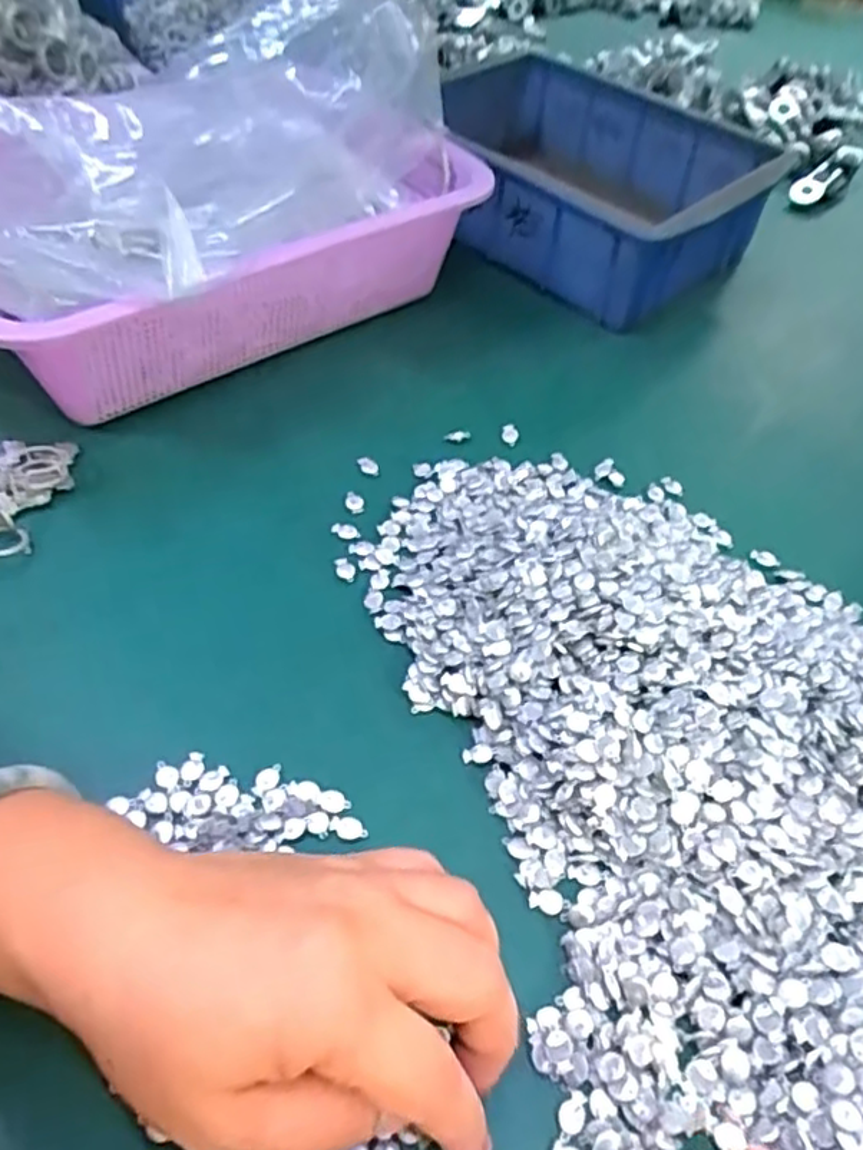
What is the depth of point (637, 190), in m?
0.530
